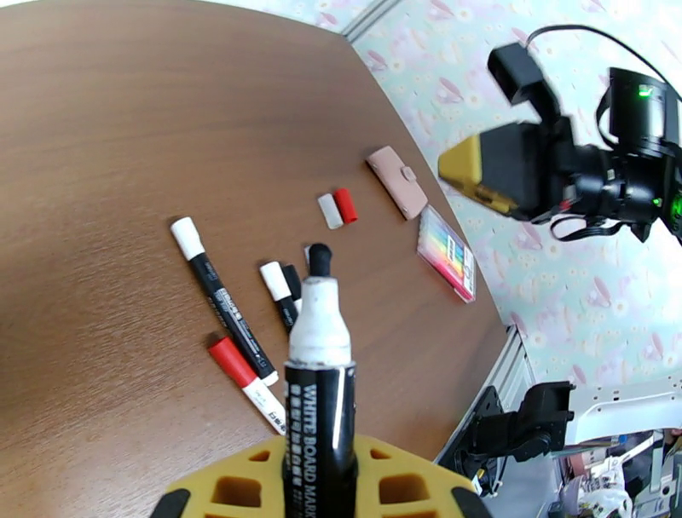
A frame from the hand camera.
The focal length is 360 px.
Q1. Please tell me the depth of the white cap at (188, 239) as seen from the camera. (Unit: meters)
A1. 0.260 meters

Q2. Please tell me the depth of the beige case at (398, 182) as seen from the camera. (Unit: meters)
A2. 0.492 meters

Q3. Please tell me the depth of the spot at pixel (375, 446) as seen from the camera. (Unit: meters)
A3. 0.080 meters

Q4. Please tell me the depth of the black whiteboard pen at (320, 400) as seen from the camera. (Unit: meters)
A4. 0.067 meters

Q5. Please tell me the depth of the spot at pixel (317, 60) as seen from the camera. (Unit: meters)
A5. 0.523 meters

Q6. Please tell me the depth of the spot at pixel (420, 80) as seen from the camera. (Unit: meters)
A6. 0.656 meters

